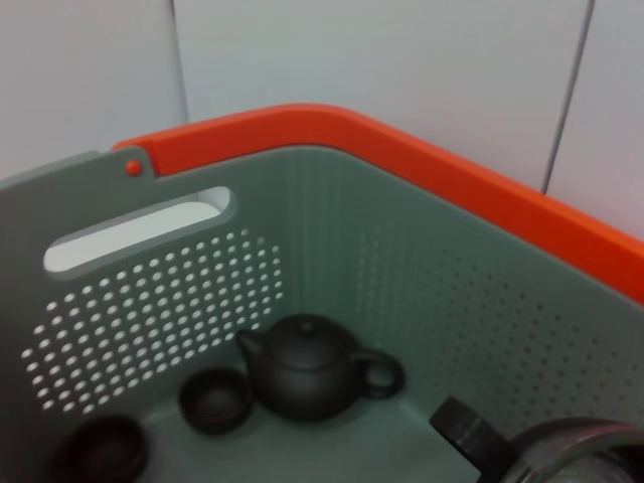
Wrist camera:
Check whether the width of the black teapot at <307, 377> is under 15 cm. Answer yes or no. yes
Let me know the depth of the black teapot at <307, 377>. roughly 0.399 m
